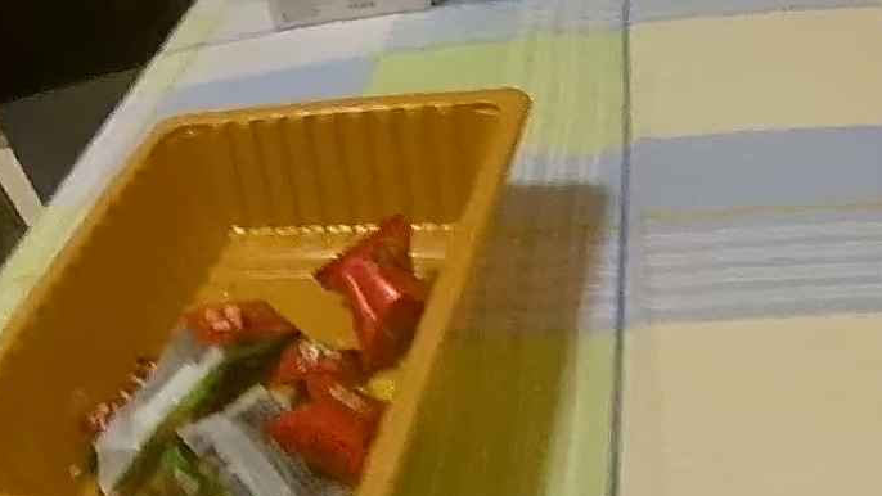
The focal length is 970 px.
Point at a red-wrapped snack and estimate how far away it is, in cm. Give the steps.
Location: (332, 431)
Opposite edges: (307, 463), (349, 387)
Size in pixels = sqrt((349 - 307)**2 + (463 - 387)**2) = 87 px
True size ~ 3.3 cm
Depth = focal length * true size / size in pixels = 970 * 3.3 / 87 = 36.8 cm
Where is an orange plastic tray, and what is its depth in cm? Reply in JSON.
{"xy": [232, 204], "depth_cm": 52.1}
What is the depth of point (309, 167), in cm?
49.9
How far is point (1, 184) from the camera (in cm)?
108.1
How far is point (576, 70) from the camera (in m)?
0.59
